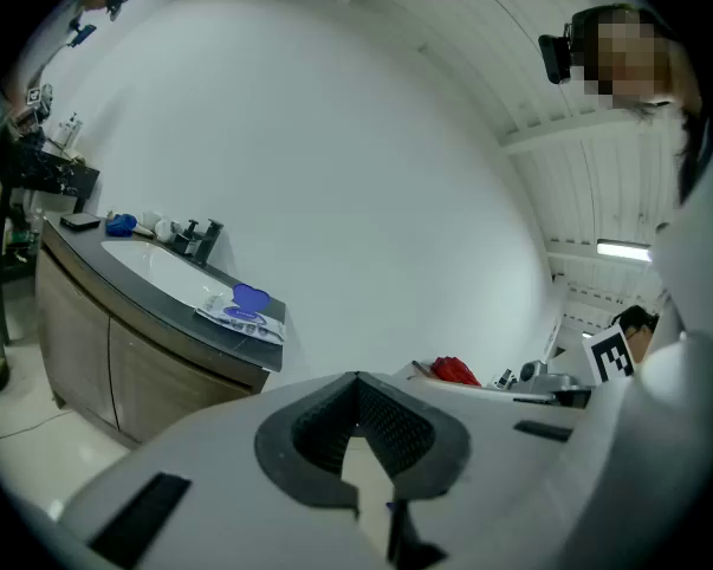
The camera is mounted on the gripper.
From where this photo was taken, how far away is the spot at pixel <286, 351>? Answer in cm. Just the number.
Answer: 83.5
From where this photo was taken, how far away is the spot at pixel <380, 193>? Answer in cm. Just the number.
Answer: 85.5
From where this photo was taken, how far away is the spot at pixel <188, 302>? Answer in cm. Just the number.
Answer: 50.7
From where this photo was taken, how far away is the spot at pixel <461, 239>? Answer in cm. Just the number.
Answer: 114.2
